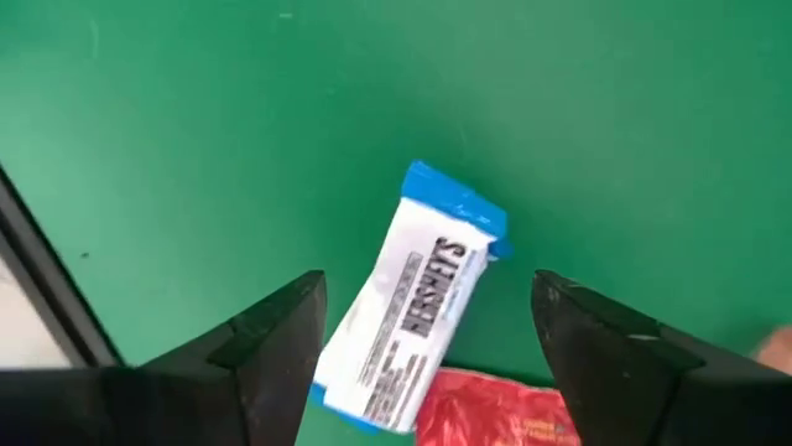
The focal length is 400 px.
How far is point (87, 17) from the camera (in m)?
0.151
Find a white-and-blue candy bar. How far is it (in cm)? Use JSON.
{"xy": [415, 304], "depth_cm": 12.5}
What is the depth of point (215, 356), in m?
0.061
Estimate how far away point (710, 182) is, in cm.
12.7
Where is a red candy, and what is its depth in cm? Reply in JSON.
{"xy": [507, 415], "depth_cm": 13.9}
